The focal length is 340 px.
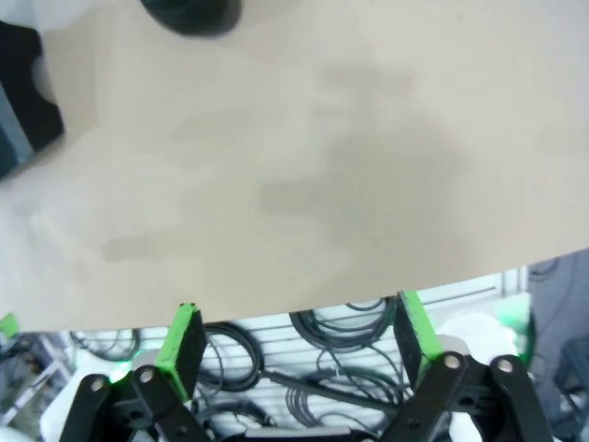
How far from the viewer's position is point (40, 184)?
1.255 ft

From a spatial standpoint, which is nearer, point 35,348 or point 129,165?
point 129,165

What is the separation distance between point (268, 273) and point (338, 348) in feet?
0.864

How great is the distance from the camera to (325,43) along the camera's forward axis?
0.903 feet

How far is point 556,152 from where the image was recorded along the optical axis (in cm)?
26.5

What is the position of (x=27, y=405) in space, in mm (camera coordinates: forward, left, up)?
(1576, 1899, -1288)

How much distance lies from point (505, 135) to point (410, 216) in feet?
0.415

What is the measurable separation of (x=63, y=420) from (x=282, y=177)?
2.193ft

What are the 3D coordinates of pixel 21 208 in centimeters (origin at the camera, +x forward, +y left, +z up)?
(40.6, 42.7, 2.2)

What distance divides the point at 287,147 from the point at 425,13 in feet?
0.601

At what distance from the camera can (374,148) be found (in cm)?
30.1

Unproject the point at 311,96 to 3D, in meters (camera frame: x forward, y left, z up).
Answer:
(0.294, -0.015, 0.113)

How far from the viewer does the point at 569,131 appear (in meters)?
0.254

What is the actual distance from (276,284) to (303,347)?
0.263m

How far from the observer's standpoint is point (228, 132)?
1.044 feet

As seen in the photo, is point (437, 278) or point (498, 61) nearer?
point (498, 61)

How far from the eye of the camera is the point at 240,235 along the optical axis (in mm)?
355

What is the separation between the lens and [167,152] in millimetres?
336

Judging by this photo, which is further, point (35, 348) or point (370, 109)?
point (35, 348)

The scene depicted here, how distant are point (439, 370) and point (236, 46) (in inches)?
12.07

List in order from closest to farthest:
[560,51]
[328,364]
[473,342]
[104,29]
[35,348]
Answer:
[560,51], [104,29], [473,342], [328,364], [35,348]

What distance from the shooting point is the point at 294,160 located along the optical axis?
31.8cm

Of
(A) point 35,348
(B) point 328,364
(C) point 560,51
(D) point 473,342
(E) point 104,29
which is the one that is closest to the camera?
(C) point 560,51
